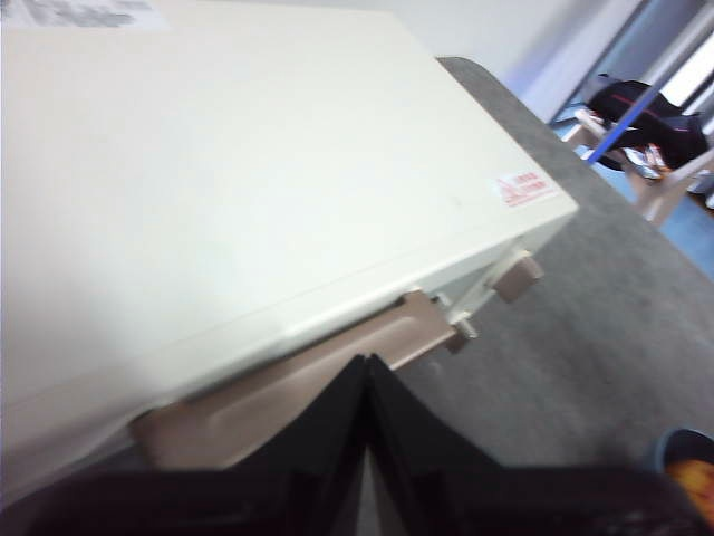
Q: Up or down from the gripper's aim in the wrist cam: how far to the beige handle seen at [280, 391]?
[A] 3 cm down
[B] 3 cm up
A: A
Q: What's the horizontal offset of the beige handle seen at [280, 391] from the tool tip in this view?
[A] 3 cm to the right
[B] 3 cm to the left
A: B
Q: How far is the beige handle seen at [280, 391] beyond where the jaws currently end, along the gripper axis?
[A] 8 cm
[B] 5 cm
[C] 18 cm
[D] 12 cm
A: B
